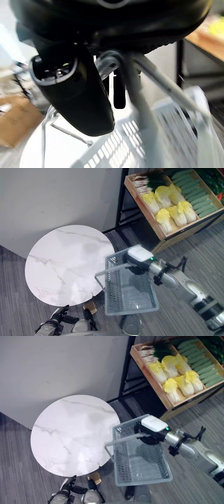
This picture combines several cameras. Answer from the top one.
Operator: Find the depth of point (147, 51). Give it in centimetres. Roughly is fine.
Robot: 7
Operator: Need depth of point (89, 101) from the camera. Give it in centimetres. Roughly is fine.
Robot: 7
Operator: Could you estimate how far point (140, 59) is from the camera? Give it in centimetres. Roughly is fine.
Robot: 7
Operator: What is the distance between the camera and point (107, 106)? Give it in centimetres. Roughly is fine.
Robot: 8
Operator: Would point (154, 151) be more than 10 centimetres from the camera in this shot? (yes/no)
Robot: yes
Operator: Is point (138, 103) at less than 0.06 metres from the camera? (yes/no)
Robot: no
